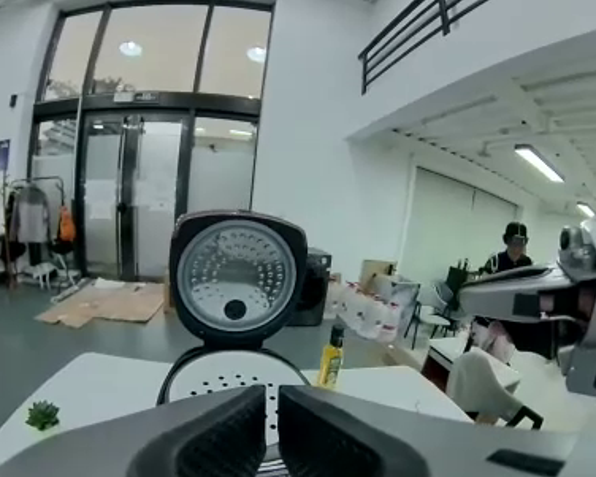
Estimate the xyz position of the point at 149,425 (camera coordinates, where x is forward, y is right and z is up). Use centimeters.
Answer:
(5.5, -4.7, -6.0)

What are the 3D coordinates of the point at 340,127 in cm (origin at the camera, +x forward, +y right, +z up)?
(316.6, 58.1, 150.9)

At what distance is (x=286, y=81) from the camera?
2942 mm

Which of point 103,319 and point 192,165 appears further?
point 192,165

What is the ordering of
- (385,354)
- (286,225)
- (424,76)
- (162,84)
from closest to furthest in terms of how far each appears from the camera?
(286,225) < (424,76) < (385,354) < (162,84)

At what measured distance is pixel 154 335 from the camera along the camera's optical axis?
1888 millimetres

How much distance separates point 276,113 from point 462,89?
2.12 m

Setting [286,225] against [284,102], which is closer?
[286,225]

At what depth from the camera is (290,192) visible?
3112 mm

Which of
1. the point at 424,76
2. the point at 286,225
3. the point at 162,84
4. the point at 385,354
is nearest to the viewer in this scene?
the point at 286,225

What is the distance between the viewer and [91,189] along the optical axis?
262.2cm

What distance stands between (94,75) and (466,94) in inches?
173.04

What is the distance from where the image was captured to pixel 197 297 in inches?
16.90

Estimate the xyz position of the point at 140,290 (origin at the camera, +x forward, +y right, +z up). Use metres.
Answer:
(2.711, -2.077, -0.657)

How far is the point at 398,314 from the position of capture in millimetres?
2777

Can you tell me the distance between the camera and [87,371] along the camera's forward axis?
456mm

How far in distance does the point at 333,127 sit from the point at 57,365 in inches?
153.47

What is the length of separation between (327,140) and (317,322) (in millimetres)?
2332

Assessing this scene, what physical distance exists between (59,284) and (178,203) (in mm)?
2006

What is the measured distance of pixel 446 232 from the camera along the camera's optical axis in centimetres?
386.1

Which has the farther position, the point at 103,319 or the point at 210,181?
the point at 210,181

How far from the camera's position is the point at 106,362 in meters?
0.52

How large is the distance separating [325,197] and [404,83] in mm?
1632
